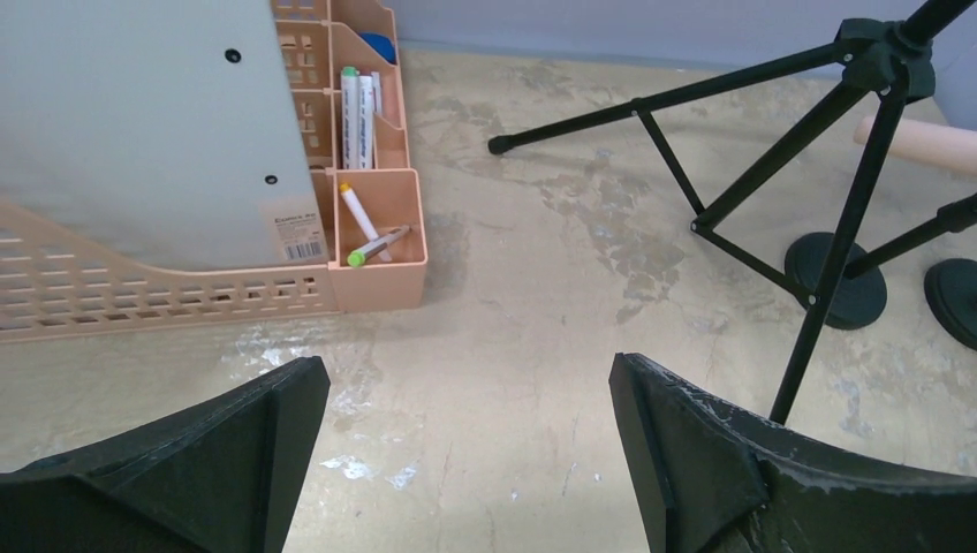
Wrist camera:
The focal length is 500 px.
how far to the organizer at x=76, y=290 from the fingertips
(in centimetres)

31.3 centimetres

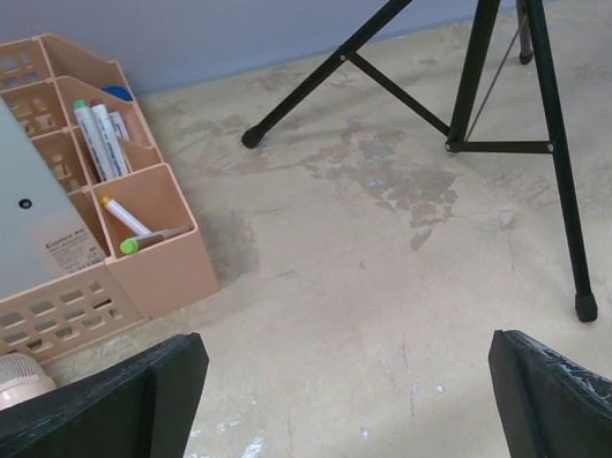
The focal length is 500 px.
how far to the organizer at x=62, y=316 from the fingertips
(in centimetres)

31.9 centimetres

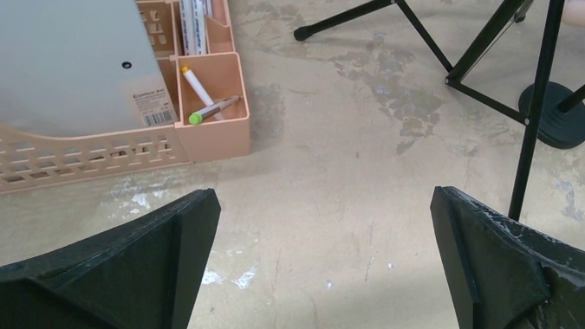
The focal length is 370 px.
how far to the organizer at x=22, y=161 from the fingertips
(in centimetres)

33.7 centimetres

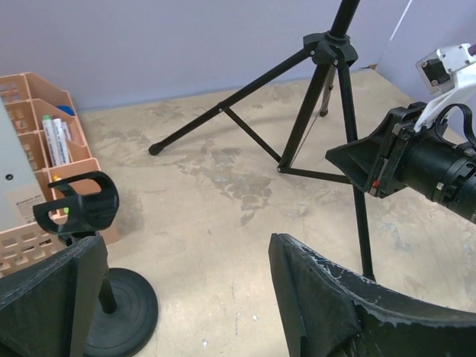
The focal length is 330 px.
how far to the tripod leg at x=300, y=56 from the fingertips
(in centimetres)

35.2 centimetres

